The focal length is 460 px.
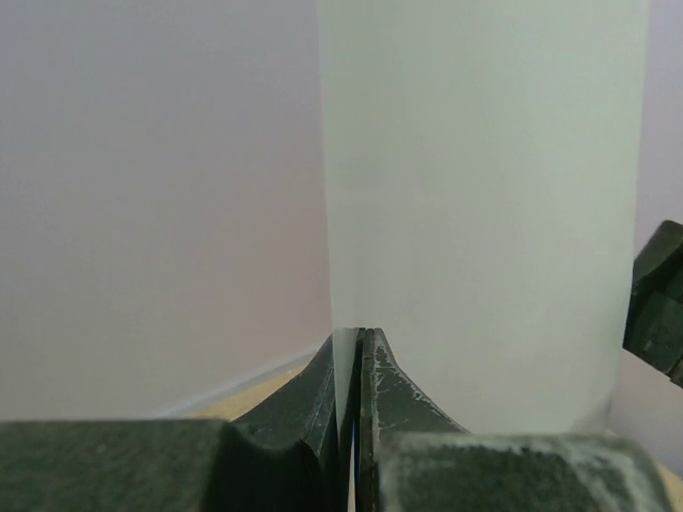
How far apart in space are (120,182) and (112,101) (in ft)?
0.35

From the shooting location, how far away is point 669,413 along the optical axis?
76.6 centimetres

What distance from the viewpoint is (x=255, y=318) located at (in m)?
0.89

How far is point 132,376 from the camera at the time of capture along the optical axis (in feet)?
2.59

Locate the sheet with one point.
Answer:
(479, 203)

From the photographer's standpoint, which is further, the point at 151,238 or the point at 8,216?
the point at 151,238

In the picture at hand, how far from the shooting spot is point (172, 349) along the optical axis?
2.666ft

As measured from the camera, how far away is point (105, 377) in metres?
0.76

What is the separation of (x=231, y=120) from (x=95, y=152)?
189mm

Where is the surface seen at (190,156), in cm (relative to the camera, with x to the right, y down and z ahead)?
(-22.0, -14.7, 69.9)

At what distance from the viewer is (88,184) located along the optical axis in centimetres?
63.8

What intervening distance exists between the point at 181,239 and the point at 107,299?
0.451ft

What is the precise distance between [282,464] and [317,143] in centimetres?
80.2

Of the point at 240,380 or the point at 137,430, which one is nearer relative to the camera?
the point at 137,430

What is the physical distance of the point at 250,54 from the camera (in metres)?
0.69

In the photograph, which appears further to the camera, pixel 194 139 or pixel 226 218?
pixel 226 218

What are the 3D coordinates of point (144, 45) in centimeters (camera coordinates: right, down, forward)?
(-25.0, -26.9, 60.9)

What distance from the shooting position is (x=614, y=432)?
86.0 cm
